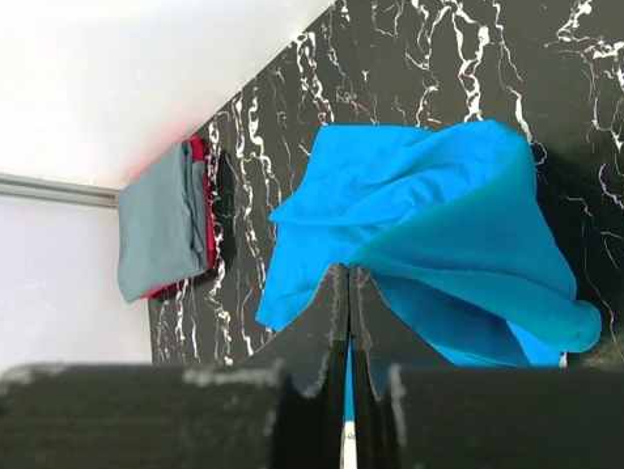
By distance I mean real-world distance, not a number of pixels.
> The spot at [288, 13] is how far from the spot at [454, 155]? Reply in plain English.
The spot at [454, 155] and the spot at [288, 13] are 33.3 centimeters apart.
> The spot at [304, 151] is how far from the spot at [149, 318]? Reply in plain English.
The spot at [149, 318] and the spot at [304, 151] are 47.7 centimeters apart.
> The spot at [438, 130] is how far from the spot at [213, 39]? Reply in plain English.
The spot at [213, 39] and the spot at [438, 130] are 35.4 centimeters apart.
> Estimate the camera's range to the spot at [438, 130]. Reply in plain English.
By my estimate, the spot at [438, 130] is 52.1 centimeters from the camera.
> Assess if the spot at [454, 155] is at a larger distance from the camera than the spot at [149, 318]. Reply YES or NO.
NO
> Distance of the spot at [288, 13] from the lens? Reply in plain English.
The z-distance from the camera to the spot at [288, 13] is 67.5 centimeters.
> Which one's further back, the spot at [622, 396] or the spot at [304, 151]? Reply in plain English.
From the camera's viewpoint, the farther of the spot at [622, 396] and the spot at [304, 151] is the spot at [304, 151].
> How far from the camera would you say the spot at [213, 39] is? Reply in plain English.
The range from the camera to the spot at [213, 39] is 69.6 centimeters.
